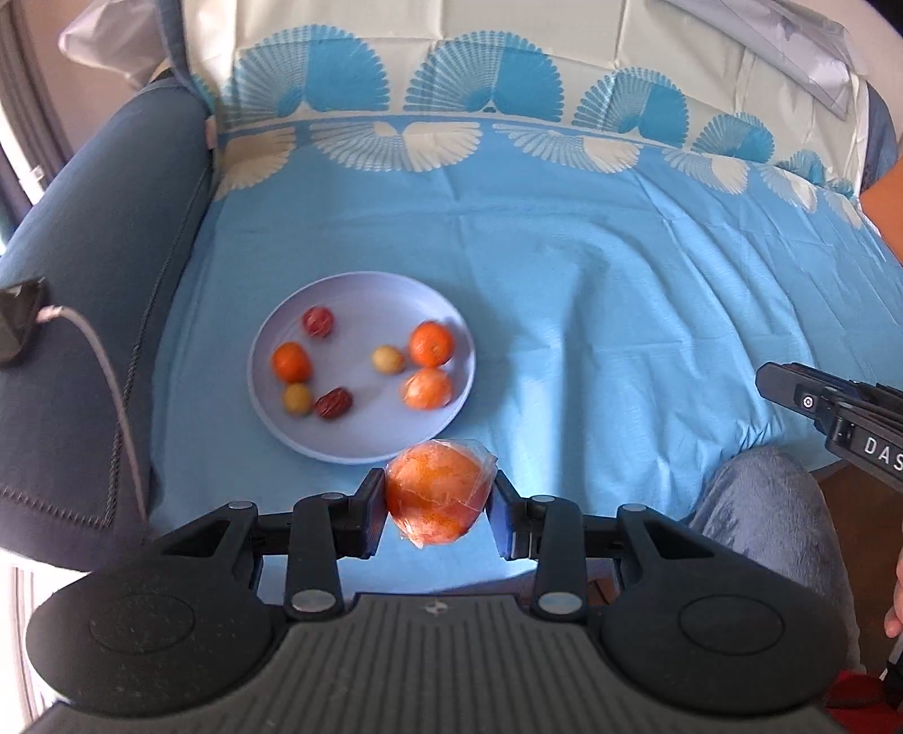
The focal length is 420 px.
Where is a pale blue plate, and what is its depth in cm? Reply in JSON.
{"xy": [377, 309], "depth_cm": 39.1}
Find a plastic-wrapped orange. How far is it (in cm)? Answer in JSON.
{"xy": [437, 483], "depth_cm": 12.4}
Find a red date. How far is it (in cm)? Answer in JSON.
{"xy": [337, 401], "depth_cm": 32.8}
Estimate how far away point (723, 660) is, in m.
0.039
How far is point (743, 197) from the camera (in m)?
0.590
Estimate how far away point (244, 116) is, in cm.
49.7
